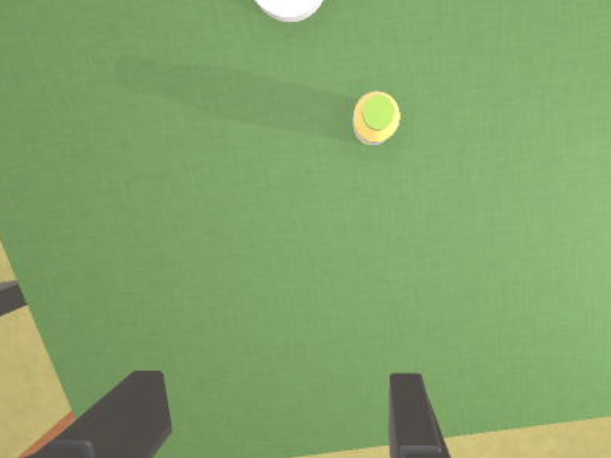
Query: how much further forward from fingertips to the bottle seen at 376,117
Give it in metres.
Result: About 0.299 m.
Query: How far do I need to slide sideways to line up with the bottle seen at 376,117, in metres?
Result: From here, 0.032 m to the right.
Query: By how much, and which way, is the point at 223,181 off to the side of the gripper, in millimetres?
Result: 159 mm to the left or so.
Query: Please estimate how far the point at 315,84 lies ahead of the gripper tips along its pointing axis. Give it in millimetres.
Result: 410 mm along the approach axis.
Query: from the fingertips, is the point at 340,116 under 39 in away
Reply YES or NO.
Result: YES.
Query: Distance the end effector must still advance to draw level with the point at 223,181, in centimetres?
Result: Roughly 40.7 cm ahead of the tips.
